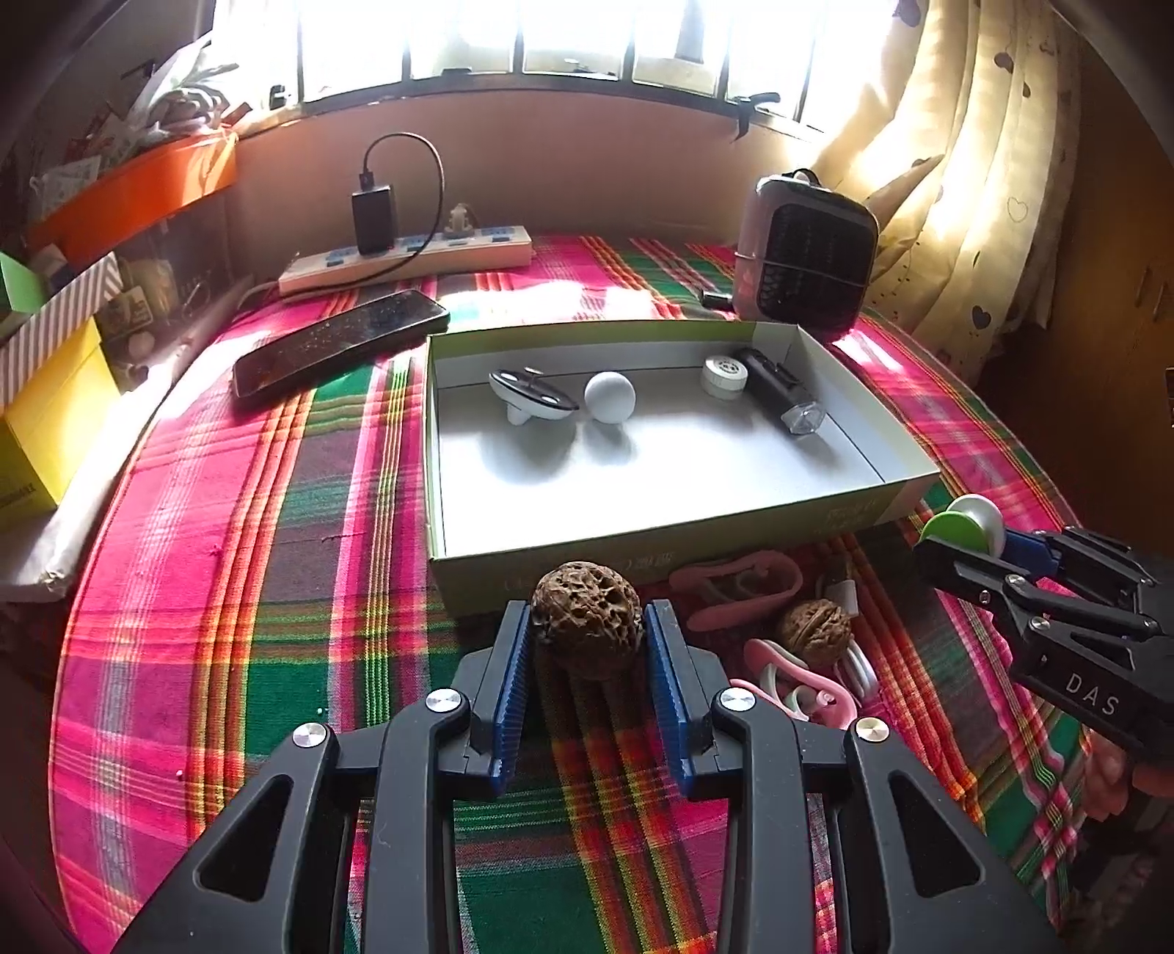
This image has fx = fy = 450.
Suppose we store range-from-camera for the power strip at [503, 246] and the wrinkly brown walnut at [585, 610]. Which gets the maximum of the two ranges, the power strip at [503, 246] or the wrinkly brown walnut at [585, 610]?
Answer: The power strip
Does `assert z(the power strip at [503, 246]) >= z(the phone at [332, 346])` pass, with z the distance along the camera's optical axis?
Answer: Yes
If I stand where the camera is, which way do I move my hand to go from the phone at [332, 346] to the white ball at [609, 395], right or left?
Answer: Right
If this photo were flipped horizontally, left to right, would the wrinkly brown walnut at [585, 610] be on the left or right side of the phone at [332, 346]?
Answer: Left
Suppose a haze effect is added that grows stronger toward the top of the picture; which of the white ball at [609, 395] or the power strip at [503, 246] looks hazier?
Answer: The power strip
If this photo were turned upside down, which would then appear lower in it: the power strip at [503, 246] or the wrinkly brown walnut at [585, 610]?
Answer: The power strip
